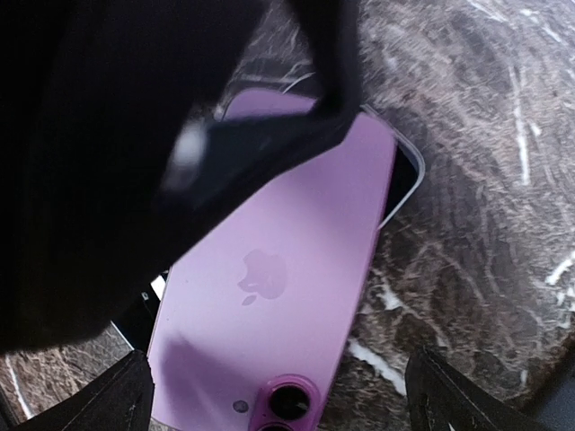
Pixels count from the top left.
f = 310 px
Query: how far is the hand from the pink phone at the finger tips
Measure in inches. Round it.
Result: 1
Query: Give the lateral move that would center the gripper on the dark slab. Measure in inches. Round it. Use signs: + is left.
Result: -4
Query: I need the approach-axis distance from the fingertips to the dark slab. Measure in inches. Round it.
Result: 4
